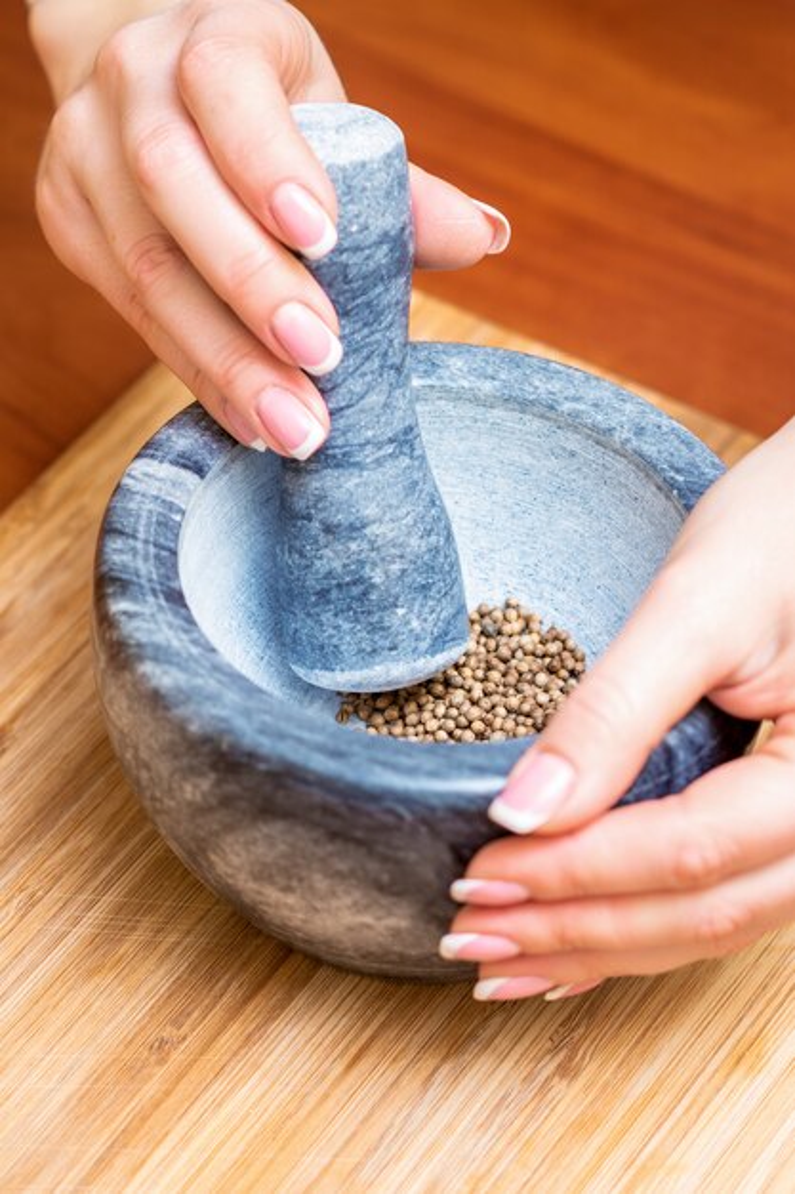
1. Need depth of the pestle seen at (370, 452) from the camera. [cm]
Close to 52.0 cm.
2. Please tell me the depth of the mortar rim as seen from the camera. [cm]
Roughly 47.1 cm from the viewpoint.
3. How far off is the mortar from whoever took this picture, in cm?
47.0 cm.
4. Could you estimate how far point (161, 983) is from the camera, in cm?
52.9 cm or so.
5. Find out if point (443, 803) is farther than 27 cm from the camera
yes
6. If you measured straight from point (161, 983) to the mortar rim seen at (313, 737) with a ruler, what would you get, in cm?
Estimated: 8.4 cm.
